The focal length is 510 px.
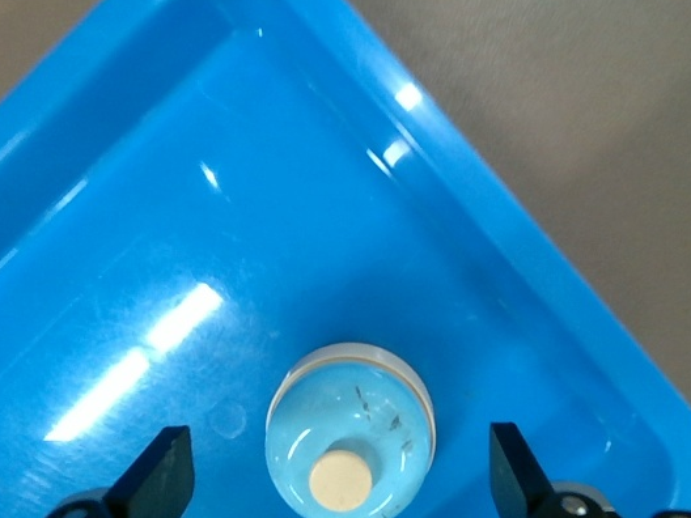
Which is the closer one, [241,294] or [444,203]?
[444,203]

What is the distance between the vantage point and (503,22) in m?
0.182

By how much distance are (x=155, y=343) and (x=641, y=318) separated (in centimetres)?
19.2

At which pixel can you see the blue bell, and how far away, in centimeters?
(348, 442), 17.0 centimeters

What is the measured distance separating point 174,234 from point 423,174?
100 millimetres

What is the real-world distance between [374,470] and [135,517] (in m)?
0.079

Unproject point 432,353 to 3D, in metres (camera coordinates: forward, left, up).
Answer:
(0.199, -0.034, -0.037)

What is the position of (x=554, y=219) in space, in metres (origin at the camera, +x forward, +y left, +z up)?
(0.189, -0.080, 0.015)

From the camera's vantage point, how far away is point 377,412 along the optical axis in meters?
0.173

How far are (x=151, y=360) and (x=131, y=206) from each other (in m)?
0.062

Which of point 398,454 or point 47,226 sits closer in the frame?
point 398,454

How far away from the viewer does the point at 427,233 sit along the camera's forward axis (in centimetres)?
19.2

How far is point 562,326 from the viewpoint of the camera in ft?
0.539

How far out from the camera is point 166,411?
212 mm

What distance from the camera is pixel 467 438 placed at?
20.2 cm

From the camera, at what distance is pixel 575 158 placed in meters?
0.185

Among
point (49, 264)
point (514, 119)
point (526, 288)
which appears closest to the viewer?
point (526, 288)

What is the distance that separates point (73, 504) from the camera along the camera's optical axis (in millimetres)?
110
